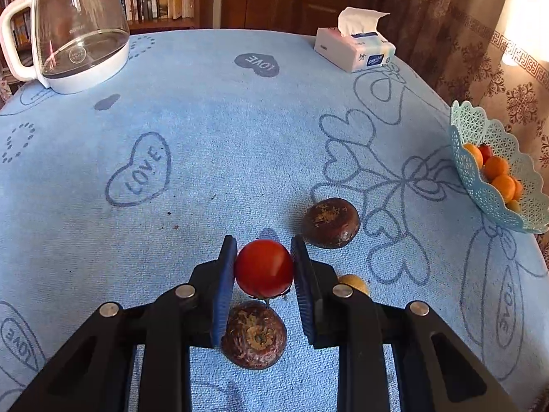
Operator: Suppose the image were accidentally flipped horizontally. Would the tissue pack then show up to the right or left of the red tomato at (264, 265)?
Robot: left
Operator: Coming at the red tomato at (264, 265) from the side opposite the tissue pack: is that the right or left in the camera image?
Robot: left
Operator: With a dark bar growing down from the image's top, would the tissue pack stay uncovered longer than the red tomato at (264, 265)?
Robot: no
